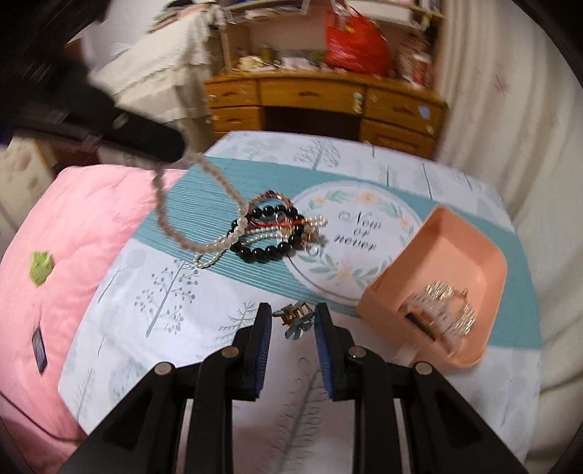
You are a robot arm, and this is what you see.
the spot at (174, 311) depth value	9 inches.
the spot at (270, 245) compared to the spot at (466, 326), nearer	The spot at (466, 326).
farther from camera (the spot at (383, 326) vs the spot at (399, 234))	The spot at (399, 234).
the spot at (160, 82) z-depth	33 inches.
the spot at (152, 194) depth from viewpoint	22 inches.
